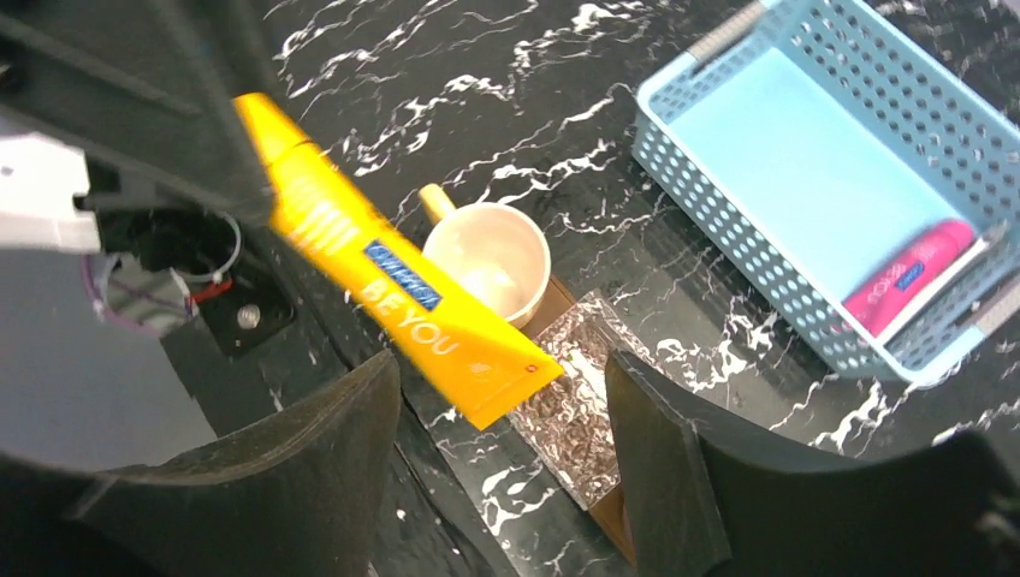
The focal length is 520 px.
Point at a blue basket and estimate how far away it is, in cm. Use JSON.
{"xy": [722, 230], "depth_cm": 43.0}
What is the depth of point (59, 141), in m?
0.143
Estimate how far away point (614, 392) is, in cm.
13.9
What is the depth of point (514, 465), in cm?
42.0
